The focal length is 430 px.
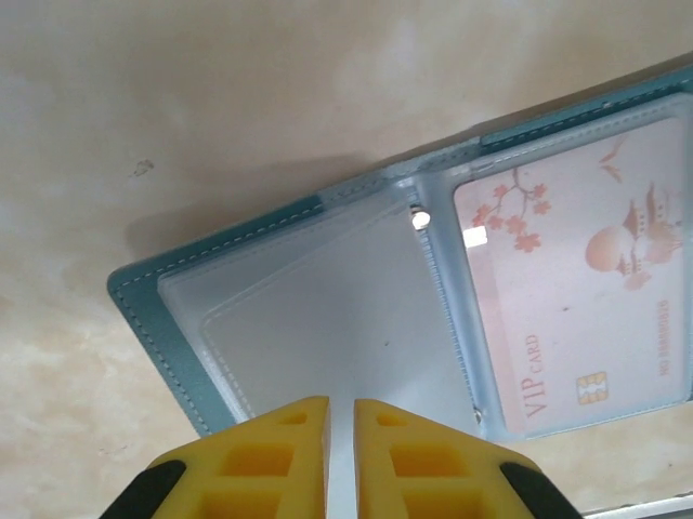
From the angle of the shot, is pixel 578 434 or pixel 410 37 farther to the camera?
pixel 578 434

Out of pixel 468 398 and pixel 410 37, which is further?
pixel 468 398

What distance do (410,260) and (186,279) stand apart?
0.172ft

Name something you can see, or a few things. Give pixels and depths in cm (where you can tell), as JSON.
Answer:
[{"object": "clear sleeve", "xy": [325, 324]}, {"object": "pale pink credit card", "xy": [574, 314], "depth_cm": 11.7}]

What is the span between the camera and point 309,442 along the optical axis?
70 millimetres

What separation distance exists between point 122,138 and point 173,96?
0.057ft

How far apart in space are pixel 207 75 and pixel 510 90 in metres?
0.07

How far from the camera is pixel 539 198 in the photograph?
0.340 feet

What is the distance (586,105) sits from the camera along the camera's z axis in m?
0.10

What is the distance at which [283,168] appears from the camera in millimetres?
109

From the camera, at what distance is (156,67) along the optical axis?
99 mm

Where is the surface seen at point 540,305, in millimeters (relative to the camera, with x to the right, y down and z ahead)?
(55, 12, 116)

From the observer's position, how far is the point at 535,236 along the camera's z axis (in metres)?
0.11

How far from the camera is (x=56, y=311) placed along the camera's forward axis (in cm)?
12.7

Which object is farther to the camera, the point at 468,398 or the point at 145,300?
the point at 468,398

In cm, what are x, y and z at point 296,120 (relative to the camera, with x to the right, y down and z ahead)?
(-1.1, -3.5, 10.5)

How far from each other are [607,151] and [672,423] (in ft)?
0.36

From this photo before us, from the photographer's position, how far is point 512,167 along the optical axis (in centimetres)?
10.1
